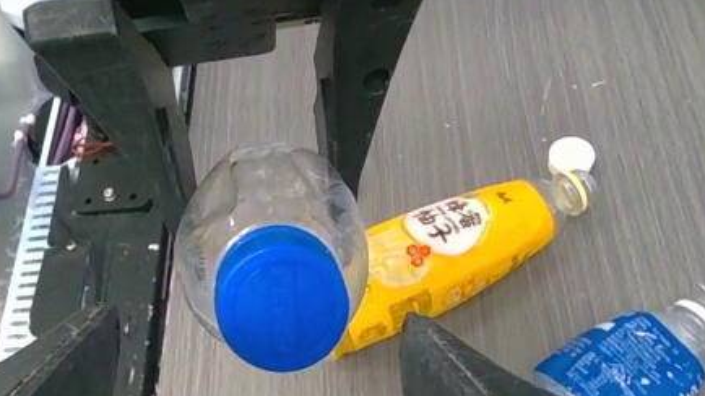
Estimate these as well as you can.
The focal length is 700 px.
Making a two-panel strip of the blue label seen at (626,367) and the yellow plastic bottle seen at (444,249) arranged as they are in the photo, which panel goes on the right, the yellow plastic bottle seen at (444,249) or the blue label seen at (626,367)? Answer: The blue label.
Suppose the yellow plastic bottle seen at (444,249) slid a tiny bit left within the picture. Would its on-screen distance from the blue cap seen at (281,297) grow? Answer: No.
In a coordinate system for this image where y increases upward, would the blue label seen at (626,367) get a lower y value than the white cap seen at (572,151)? Answer: Yes.
If the camera's view of one object were obstructed by the other after lining them up, which would be getting obstructed, the yellow plastic bottle seen at (444,249) or the blue cap seen at (281,297)? Answer: The yellow plastic bottle.
After rotating the frame by 180°, which direction from the blue label seen at (626,367), right or left, would you look to find the blue cap seen at (281,297)? Answer: Right.
Would a camera move just long enough to touch the white cap seen at (572,151) be too short to touch the blue cap seen at (281,297)? Answer: No.
